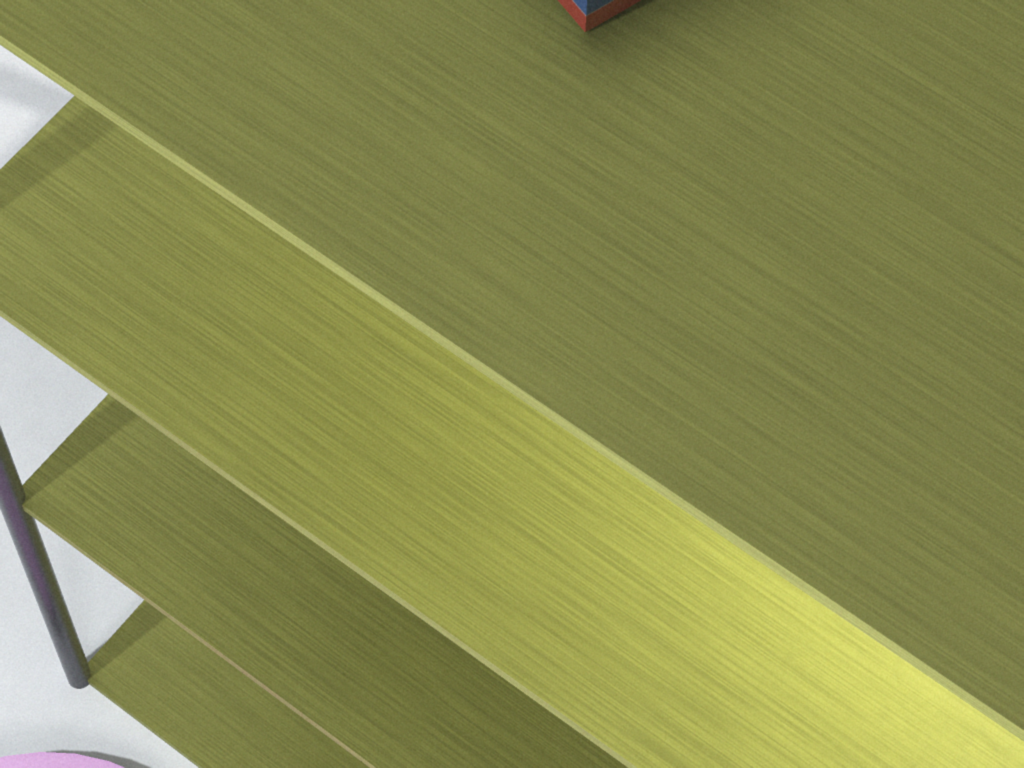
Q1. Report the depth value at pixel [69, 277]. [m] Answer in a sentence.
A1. Along the camera's viewing axis, pixel [69, 277] is 0.892 meters out.

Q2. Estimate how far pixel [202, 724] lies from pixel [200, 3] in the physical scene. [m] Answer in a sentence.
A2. The Euclidean distance from pixel [200, 3] to pixel [202, 724] measures 0.600 meters.

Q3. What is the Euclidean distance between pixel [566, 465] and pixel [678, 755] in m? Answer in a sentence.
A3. A string stretched from pixel [566, 465] to pixel [678, 755] would measure 0.106 meters.

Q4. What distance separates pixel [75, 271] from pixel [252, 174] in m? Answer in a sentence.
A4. The distance separating pixel [75, 271] and pixel [252, 174] is roughly 0.231 meters.

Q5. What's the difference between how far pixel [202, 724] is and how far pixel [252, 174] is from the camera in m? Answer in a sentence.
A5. The difference in camera distance, pixel [202, 724] minus pixel [252, 174], is 0.560 meters.

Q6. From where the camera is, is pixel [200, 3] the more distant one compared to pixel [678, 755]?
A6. no

